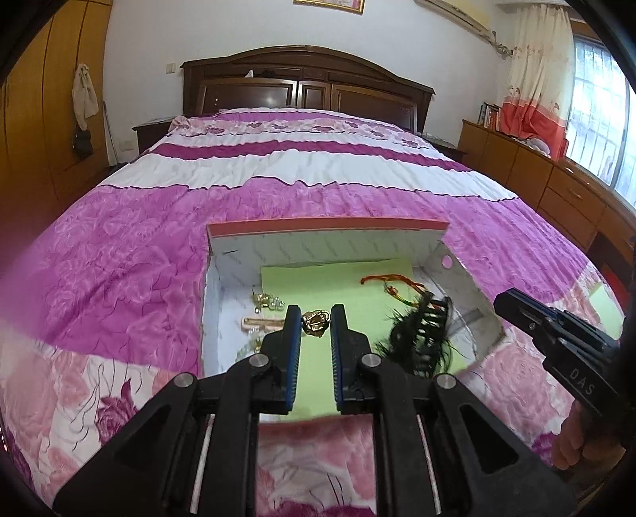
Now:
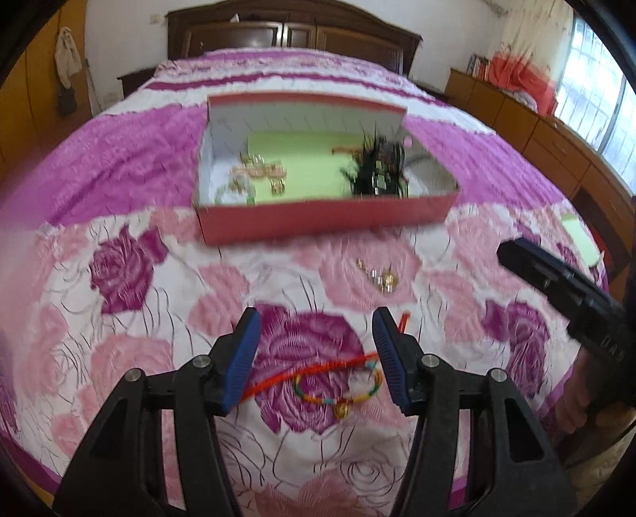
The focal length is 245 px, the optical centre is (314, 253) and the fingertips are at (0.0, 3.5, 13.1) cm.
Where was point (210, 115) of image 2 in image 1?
[214, 244]
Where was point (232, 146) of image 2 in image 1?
[243, 277]
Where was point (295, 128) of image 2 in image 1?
[316, 256]
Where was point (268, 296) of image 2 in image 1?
[294, 495]
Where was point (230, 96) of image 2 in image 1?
[238, 224]
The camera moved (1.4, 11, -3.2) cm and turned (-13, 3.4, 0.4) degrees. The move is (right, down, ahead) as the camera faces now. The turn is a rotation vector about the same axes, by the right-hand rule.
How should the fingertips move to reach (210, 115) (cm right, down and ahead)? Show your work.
In image 1: (214, 244)
Lens distortion: too large to triangulate
Depth by eye ≈ 23.9 cm
Right of the camera ≈ -12.4 cm
Down from the camera ≈ -16.5 cm
From the fingertips = (right, down, depth) − fingertips = (-12.4, -16.5, 23.9) − (0.0, 3.5, 13.1) = (-12.4, -20.0, 10.8) cm
Is that point where the fingertips would close? no
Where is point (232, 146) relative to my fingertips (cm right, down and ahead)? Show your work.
In image 1: (243, 277)
Lens distortion: too large to triangulate
Depth by eye ≈ 28.5 cm
Right of the camera ≈ -10.7 cm
Down from the camera ≈ -14.1 cm
From the fingertips = (right, down, depth) − fingertips = (-10.7, -14.1, 28.5) − (0.0, 3.5, 13.1) = (-10.7, -17.6, 15.4) cm
Is that point where the fingertips would close? no
